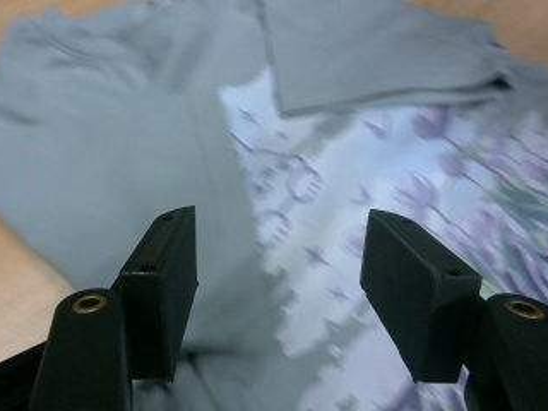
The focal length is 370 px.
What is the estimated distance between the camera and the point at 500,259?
8.21 inches

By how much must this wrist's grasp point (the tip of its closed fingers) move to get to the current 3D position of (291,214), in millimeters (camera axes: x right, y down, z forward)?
(9, -3, 74)

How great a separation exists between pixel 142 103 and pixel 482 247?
8.32 inches

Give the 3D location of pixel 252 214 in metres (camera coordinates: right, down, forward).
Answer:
(-0.011, 0.005, 0.186)

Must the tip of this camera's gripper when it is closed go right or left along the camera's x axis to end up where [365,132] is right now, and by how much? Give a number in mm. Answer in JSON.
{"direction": "right", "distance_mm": 52}

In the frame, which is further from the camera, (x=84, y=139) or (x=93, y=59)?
(x=93, y=59)

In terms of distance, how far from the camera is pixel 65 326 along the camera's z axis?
5.8 cm

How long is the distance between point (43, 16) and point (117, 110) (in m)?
0.082

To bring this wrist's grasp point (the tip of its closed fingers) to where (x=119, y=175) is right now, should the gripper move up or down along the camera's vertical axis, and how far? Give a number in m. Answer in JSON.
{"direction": "up", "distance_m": 0.024}

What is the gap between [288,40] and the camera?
0.260 meters

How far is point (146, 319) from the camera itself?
7.0 centimetres

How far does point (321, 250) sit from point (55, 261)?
133 millimetres

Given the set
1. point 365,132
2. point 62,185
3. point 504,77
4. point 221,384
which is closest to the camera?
point 221,384

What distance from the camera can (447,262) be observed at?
77 millimetres

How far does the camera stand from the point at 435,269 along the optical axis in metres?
0.074

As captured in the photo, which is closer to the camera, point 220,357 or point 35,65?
point 220,357

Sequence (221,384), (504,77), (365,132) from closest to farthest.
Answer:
(221,384) < (365,132) < (504,77)

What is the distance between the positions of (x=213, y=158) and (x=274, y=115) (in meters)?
0.049

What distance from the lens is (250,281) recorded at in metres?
0.174

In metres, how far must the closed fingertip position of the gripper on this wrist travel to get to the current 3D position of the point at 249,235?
0.067

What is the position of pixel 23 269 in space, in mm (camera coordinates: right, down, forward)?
(-123, 31, 171)

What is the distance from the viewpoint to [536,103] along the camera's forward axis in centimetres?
24.6

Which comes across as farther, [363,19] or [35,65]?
[363,19]

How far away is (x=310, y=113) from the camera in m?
0.233

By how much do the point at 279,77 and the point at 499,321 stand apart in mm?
209

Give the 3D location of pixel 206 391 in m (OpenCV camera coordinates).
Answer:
(-0.030, 0.081, 0.160)

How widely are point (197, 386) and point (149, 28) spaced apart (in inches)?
9.02
